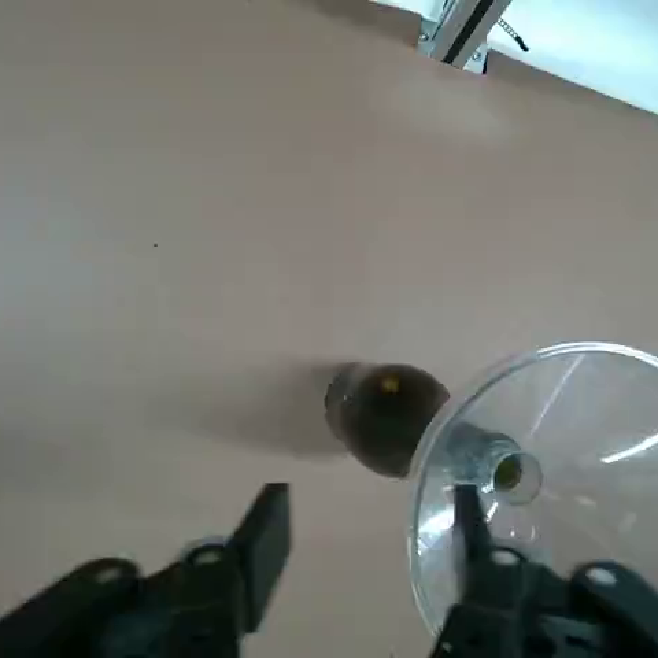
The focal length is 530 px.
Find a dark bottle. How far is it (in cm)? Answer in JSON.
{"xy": [388, 414], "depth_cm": 36.3}
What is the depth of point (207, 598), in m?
0.09
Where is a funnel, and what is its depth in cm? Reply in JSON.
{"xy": [584, 474], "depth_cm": 22.9}
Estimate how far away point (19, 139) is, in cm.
45.2
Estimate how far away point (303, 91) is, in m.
0.52
